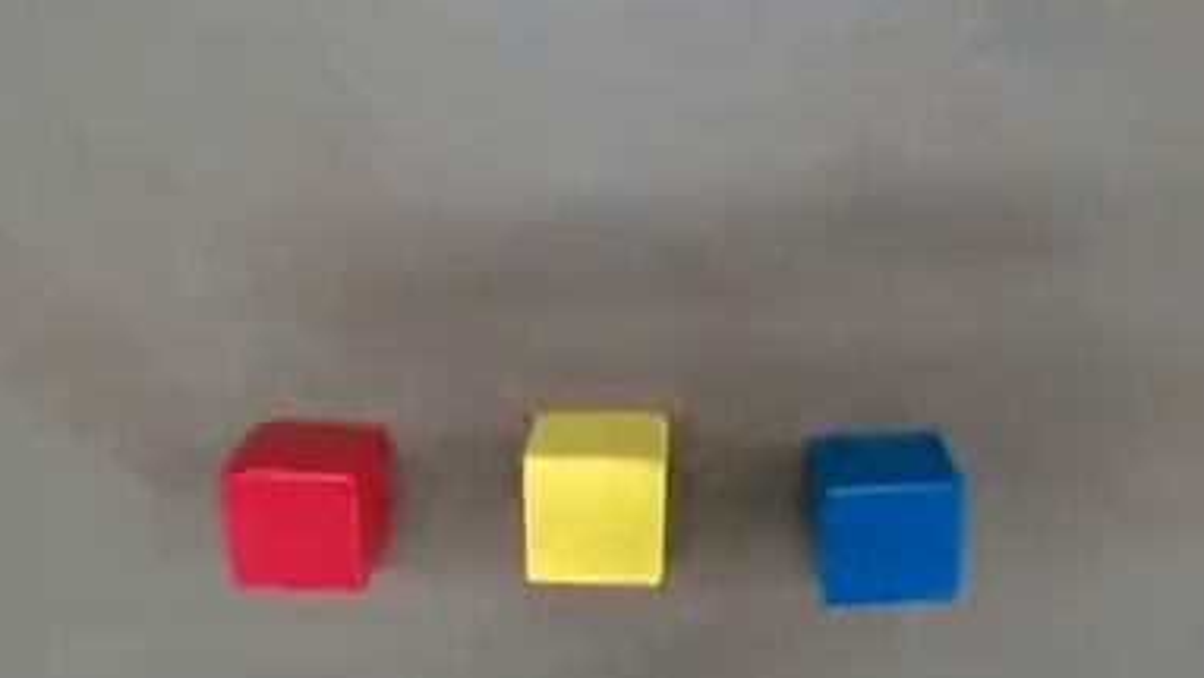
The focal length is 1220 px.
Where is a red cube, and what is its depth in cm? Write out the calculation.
Pixel: (304, 480)
Edge pixels: (222, 504), (392, 504)
Apparent size = 392 - 222 = 170 px
True size ~ 6.2 cm
Distance from the camera = focal length * true size / apparent size = 1220 * 6.2 / 170 = 44.5 cm
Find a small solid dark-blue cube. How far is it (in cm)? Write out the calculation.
Pixel: (884, 490)
Edge pixels: (881, 434), (889, 601)
Apparent size = sqrt((889 - 881)**2 + (601 - 434)**2) = 167 px
True size ~ 6.3 cm
Distance from the camera = focal length * true size / apparent size = 1220 * 6.3 / 167 = 46.0 cm
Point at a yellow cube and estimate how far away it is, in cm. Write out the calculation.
Pixel: (597, 465)
Edge pixels: (592, 581), (598, 414)
Apparent size = sqrt((598 - 592)**2 + (581 - 414)**2) = 167 px
True size ~ 6.3 cm
Distance from the camera = focal length * true size / apparent size = 1220 * 6.3 / 167 = 46.0 cm
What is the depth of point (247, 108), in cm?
42.4
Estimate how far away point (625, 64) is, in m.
0.416
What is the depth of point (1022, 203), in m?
0.433
